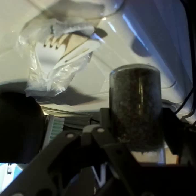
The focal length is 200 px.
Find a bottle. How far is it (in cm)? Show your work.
Pixel: (136, 90)
Edge pixels: (135, 63), (136, 151)
Size in pixels = sqrt((136 - 135)**2 + (151 - 63)**2) = 88 px
Actual size ~ 6.3 cm
Distance = focal length * actual size / size in pixels = 200 * 6.3 / 88 = 14.3 cm
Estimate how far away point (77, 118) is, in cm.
47.1
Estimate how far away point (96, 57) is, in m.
0.199
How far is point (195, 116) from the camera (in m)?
0.399
